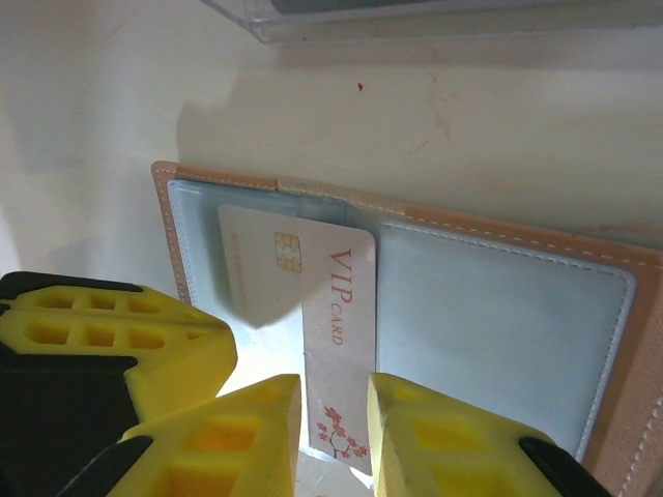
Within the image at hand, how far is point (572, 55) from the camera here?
0.236 feet

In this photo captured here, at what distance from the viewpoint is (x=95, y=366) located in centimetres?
9.9

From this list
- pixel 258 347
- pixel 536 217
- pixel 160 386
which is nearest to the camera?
pixel 536 217

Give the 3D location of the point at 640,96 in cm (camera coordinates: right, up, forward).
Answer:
(5.3, 2.6, 6.8)

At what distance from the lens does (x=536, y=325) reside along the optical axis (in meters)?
0.089

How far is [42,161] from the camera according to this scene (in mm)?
222

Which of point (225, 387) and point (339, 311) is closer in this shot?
point (339, 311)

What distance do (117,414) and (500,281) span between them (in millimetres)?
99

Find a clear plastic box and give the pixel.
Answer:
[342, 16]

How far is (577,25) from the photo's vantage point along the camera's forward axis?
0.230ft

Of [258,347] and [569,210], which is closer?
[569,210]

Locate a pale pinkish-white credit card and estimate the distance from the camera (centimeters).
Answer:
[337, 311], 12.1 centimeters

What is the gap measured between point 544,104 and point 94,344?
12.4 cm

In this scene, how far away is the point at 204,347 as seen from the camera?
0.395 ft

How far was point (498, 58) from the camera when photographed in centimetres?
7.9

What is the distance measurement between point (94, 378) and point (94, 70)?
127mm

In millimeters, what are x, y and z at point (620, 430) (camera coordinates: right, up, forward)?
(61, -38, 85)

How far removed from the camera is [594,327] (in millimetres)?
82

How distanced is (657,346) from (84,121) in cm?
21.4
